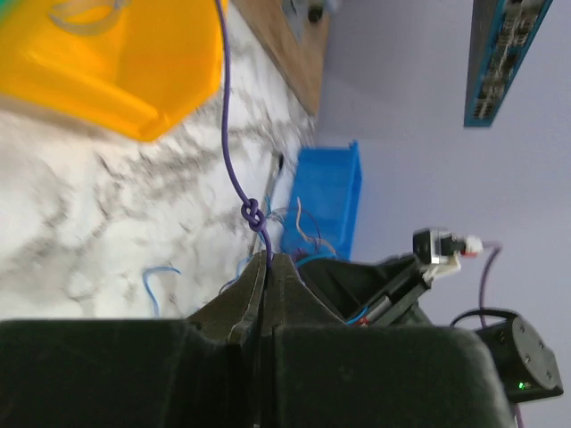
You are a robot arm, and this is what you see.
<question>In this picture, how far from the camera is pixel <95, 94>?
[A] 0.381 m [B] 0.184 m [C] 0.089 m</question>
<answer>[B]</answer>
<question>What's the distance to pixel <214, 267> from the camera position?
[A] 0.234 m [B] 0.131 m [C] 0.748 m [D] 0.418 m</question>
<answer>[D]</answer>
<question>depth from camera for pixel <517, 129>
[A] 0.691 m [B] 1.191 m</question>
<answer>[A]</answer>
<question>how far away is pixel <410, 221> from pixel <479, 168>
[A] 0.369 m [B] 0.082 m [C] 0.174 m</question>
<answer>[C]</answer>
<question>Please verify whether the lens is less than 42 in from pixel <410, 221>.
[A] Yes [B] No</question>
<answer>[A]</answer>
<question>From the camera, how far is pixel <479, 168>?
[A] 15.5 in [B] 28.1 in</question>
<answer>[B]</answer>
